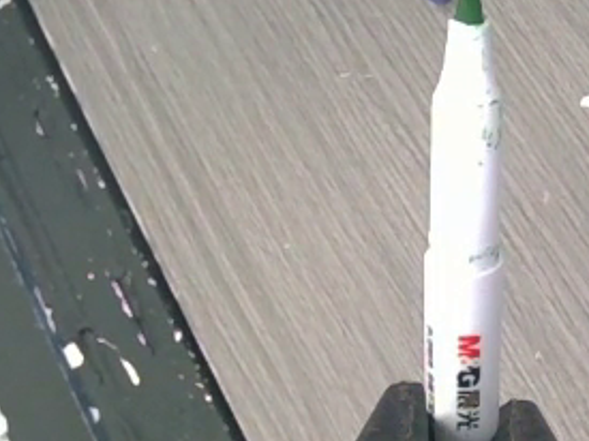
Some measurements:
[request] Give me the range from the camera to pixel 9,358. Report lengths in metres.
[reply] 0.458 metres
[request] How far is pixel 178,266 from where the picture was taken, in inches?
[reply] 16.4 inches
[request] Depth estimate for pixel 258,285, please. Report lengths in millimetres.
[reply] 392 millimetres
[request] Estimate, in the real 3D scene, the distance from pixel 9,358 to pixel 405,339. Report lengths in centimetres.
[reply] 20.3 centimetres
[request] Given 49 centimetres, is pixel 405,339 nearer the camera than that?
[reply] yes
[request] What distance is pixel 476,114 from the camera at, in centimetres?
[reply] 10.0 centimetres
